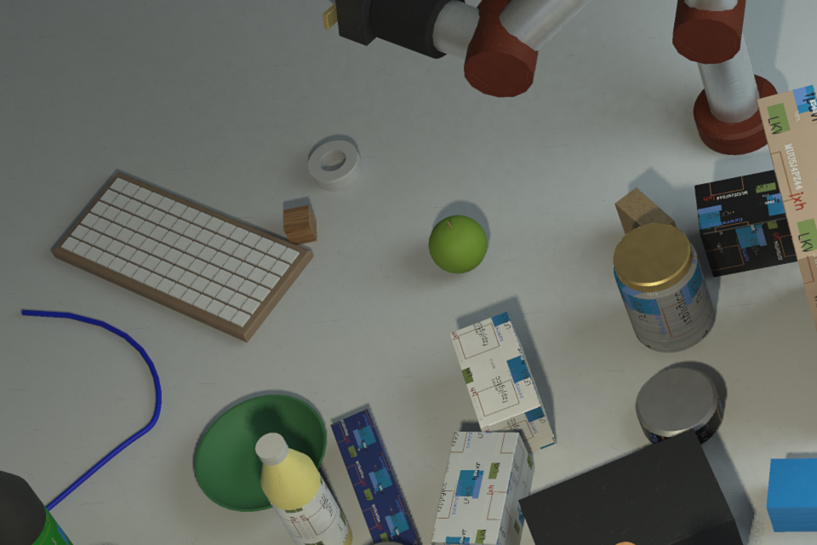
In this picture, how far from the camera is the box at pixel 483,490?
8.3 feet
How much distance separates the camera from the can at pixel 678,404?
8.4 feet
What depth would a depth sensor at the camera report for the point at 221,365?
9.2 feet
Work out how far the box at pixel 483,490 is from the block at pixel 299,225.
1.6 feet
